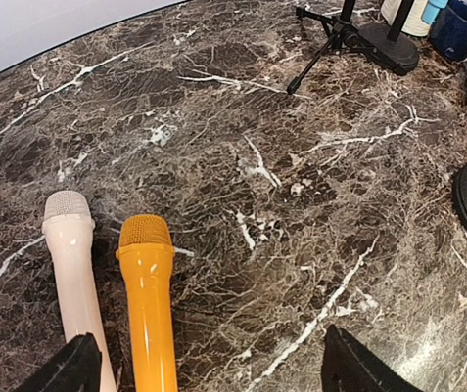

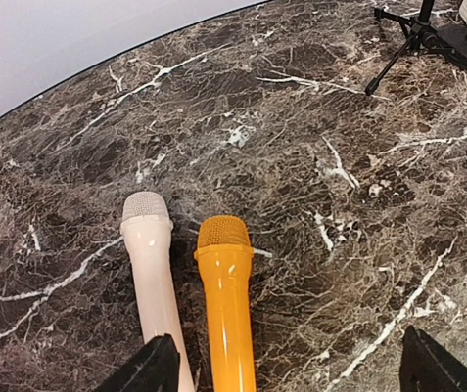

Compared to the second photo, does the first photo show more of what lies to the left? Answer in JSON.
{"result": "no"}
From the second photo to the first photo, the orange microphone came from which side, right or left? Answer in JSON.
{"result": "right"}
